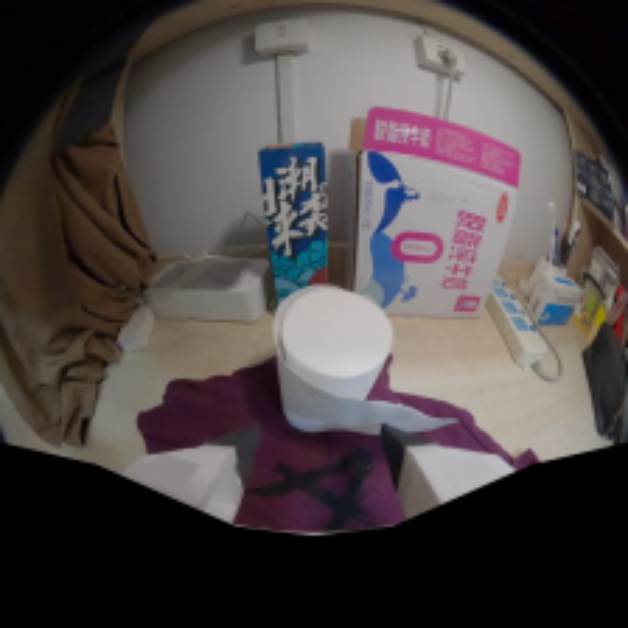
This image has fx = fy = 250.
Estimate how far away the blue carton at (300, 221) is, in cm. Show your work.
Actual size ~ 6.6 cm
Edges: (266, 224), (325, 219)
Apparent size = sqrt((325 - 266)**2 + (224 - 219)**2) = 59 px
Depth = focal length * actual size / apparent size = 250 * 6.6 / 59 = 28.0 cm
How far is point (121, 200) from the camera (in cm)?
23.4
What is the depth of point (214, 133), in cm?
32.6
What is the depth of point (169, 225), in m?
0.441
